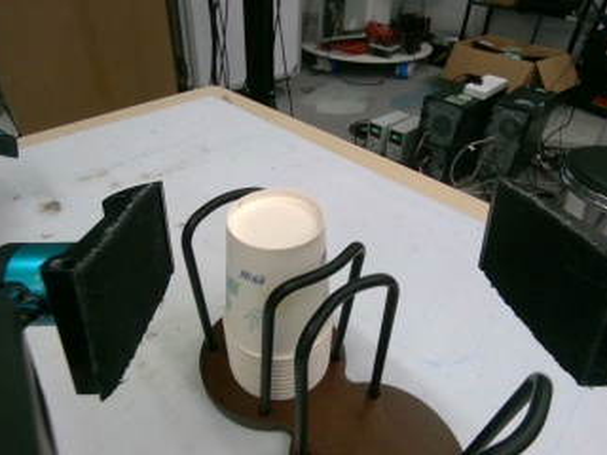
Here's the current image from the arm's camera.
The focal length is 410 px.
I need to know which of the spot at pixel (587, 399) and the spot at pixel (416, 239) is farther from the camera.
spot at pixel (416, 239)

How far away from the viewer does the spot at pixel (549, 162) sit? (in millimetres) Number only.
1828

Let me know the depth of the spot at pixel (511, 167). (in millimetres) Number only.
1653

From where the camera is, is the spot at pixel (592, 270) the more distant one compared to the spot at pixel (585, 150)? (yes/no)
No.

